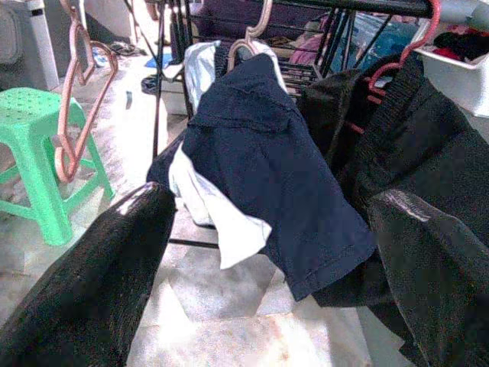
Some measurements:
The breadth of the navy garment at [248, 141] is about eleven centimetres.
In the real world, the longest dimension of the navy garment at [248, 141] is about twenty-four centimetres.
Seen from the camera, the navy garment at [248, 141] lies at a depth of thirty-four centimetres.
